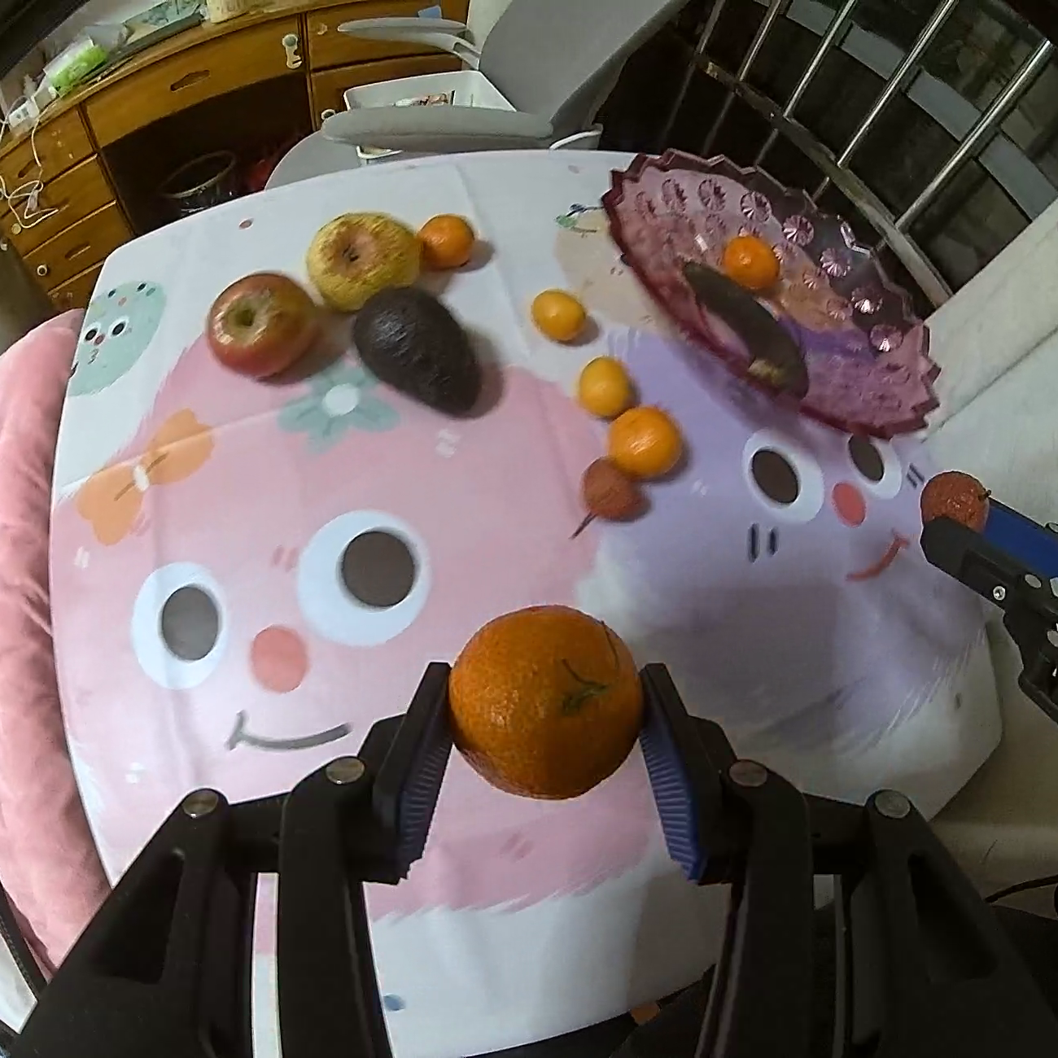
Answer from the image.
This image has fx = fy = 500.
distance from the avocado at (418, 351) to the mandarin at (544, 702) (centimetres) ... 19.7
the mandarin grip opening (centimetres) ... 4.1
